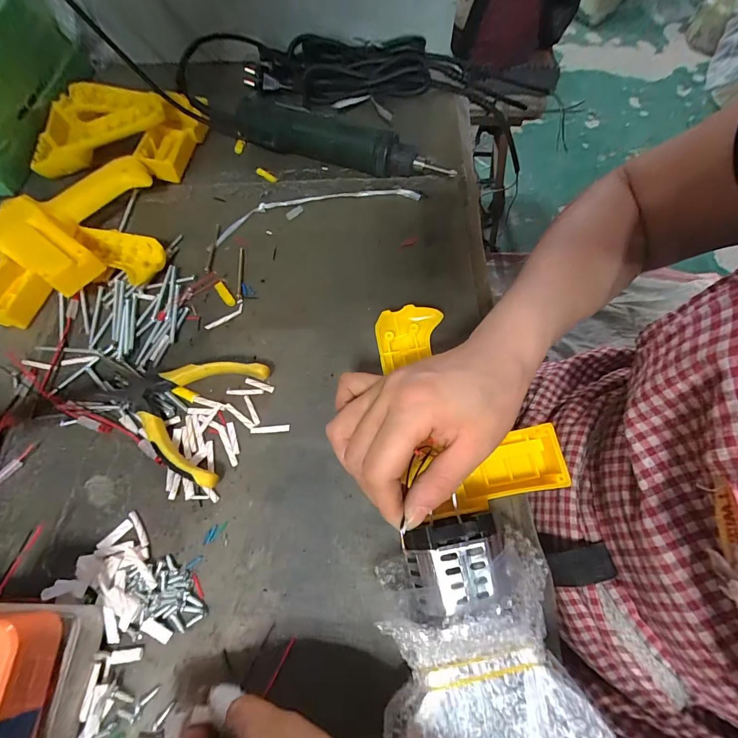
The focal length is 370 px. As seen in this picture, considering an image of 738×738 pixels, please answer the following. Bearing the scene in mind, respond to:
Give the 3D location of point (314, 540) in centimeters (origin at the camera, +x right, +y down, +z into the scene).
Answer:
(-3.8, 11.8, 25.2)

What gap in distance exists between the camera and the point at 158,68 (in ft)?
1.713

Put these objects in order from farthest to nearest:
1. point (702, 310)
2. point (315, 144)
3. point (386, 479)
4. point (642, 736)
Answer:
1. point (315, 144)
2. point (642, 736)
3. point (702, 310)
4. point (386, 479)

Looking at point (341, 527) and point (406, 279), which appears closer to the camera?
point (341, 527)

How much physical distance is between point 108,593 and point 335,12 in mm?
647

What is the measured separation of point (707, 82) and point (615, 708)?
7.562ft

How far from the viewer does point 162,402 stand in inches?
11.71

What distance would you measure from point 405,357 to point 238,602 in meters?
0.201

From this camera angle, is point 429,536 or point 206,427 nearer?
point 429,536

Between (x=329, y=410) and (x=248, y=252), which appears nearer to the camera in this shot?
(x=329, y=410)

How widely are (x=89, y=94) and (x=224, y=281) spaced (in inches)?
11.77

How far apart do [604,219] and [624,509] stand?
203mm

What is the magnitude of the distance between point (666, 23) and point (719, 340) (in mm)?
2653

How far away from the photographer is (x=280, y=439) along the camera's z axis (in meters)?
0.282

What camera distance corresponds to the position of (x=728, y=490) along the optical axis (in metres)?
0.171

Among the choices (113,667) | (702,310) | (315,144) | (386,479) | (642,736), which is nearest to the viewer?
(386,479)

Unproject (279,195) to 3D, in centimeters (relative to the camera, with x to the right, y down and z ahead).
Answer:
(-9.7, -18.7, 39.4)

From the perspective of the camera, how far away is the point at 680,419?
0.692 ft

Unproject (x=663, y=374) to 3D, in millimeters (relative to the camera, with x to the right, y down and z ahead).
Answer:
(169, 3, 209)

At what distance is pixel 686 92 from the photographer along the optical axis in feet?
5.240

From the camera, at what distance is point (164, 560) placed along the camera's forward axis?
0.248m

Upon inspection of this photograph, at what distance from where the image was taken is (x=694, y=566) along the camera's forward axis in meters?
0.212

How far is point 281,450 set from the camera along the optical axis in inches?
10.98
